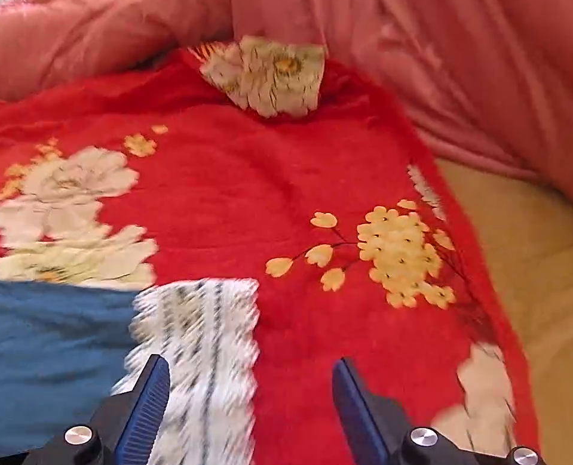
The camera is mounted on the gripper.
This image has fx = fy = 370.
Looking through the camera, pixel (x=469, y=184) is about three hundred twenty-five millimetres away.
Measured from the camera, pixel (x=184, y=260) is two hundred thirty-six millimetres away.
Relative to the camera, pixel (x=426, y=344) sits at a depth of one hundred seventy-six millimetres.
